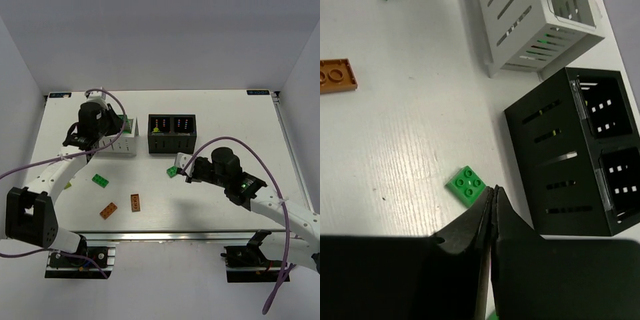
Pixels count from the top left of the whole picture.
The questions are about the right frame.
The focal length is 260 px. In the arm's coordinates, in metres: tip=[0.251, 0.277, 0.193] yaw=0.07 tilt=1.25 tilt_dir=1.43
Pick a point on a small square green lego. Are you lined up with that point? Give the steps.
Small square green lego: pixel (468, 183)
Spot straight below the gripper: (415, 217)
Error right in the picture ≈ 0.054 m
Error up in the picture ≈ 0.042 m
Picture right, in the arm's axes = (cos(yaw), sin(yaw)) = (cos(0.07), sin(0.07)) = (0.998, 0.070)
Picture up, in the arm's axes = (-sin(yaw), cos(yaw)) = (-0.070, 0.998)
Move = error right × picture right + error up × picture up = 0.054 × (0.998, 0.070) + 0.042 × (-0.070, 0.998) = (0.051, 0.046) m
Goal = tip + move = (0.251, 0.277) + (0.051, 0.046) = (0.302, 0.323) m
Distance to move = √(0.051² + 0.046²) = 0.069 m
Lined up (within 0.02 m)? 0.069 ≥ 0.02, so no
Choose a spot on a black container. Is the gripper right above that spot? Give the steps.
Black container: pixel (584, 153)
Spot straight below the gripper: (415, 217)
Error right in the picture ≈ 0.141 m
Error up in the picture ≈ 0.065 m
Picture right, in the arm's axes = (cos(yaw), sin(yaw)) = (cos(0.07), sin(0.07)) = (0.998, 0.070)
Picture up, in the arm's axes = (-sin(yaw), cos(yaw)) = (-0.070, 0.998)
Move = error right × picture right + error up × picture up = 0.141 × (0.998, 0.070) + 0.065 × (-0.070, 0.998) = (0.136, 0.075) m
Goal = tip + move = (0.251, 0.277) + (0.136, 0.075) = (0.387, 0.352) m
Distance to move = √(0.136² + 0.075²) = 0.155 m
Lined up (within 0.02 m)? 0.155 ≥ 0.02, so no
